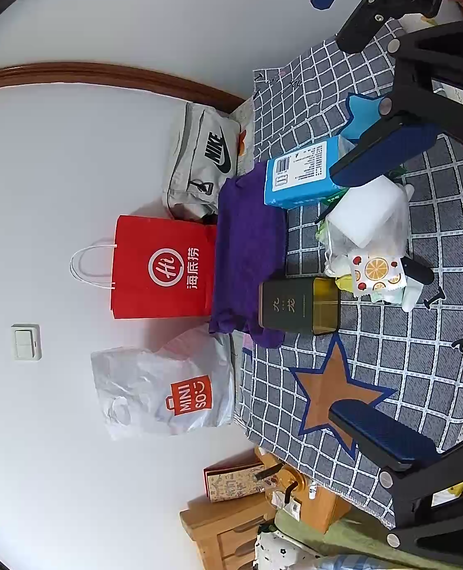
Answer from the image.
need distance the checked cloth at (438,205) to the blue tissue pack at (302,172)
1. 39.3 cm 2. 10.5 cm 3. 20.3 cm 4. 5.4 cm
3. 20.3 cm
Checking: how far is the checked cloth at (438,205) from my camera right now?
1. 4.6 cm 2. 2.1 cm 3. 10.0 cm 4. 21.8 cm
4. 21.8 cm
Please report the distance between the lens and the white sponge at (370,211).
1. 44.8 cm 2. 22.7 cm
2. 22.7 cm
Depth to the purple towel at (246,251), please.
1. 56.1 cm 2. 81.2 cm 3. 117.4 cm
1. 56.1 cm
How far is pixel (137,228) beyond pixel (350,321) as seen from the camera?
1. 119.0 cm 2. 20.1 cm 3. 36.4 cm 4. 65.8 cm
2. 20.1 cm
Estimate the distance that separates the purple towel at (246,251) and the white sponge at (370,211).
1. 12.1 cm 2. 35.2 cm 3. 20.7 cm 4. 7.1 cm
2. 35.2 cm
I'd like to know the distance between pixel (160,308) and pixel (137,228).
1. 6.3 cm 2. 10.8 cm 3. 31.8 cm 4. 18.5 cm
4. 18.5 cm
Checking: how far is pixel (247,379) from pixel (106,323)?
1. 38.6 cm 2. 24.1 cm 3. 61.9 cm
1. 38.6 cm
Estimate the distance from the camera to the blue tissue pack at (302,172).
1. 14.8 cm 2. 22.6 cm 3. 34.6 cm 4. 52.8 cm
3. 34.6 cm
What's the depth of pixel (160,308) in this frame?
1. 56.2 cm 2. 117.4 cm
1. 56.2 cm
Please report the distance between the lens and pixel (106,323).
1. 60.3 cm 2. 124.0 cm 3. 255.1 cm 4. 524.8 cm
1. 60.3 cm
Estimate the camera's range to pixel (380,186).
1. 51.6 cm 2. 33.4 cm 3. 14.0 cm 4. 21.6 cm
4. 21.6 cm
